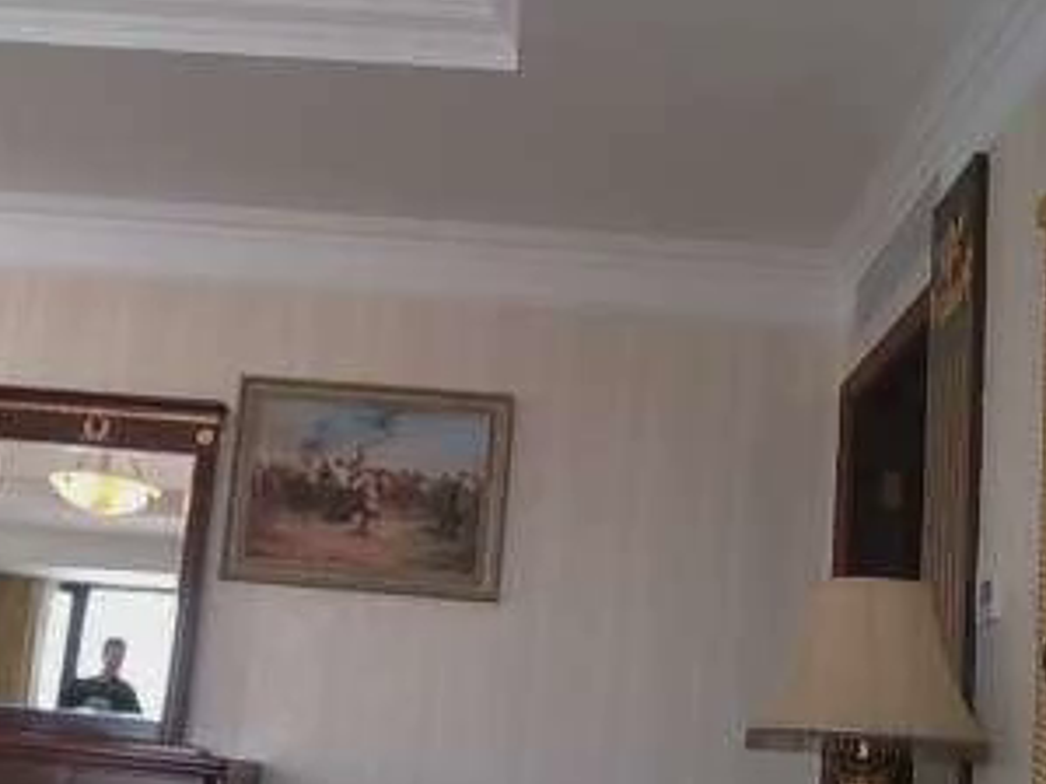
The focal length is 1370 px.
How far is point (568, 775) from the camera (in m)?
3.764
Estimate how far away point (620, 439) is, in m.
3.920
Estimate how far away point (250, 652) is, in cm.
387.2
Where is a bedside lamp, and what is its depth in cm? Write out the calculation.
Pixel: (872, 691)
Endpoints: (799, 636), (942, 748)
Size in pixels = √((942 − 799)² + (748 − 636)²) = 182 px
True size ≈ 31.7 cm
Depth = focal length × true size ÷ size in pixels = 1370 × 31.7 ÷ 182 = 238.6 cm
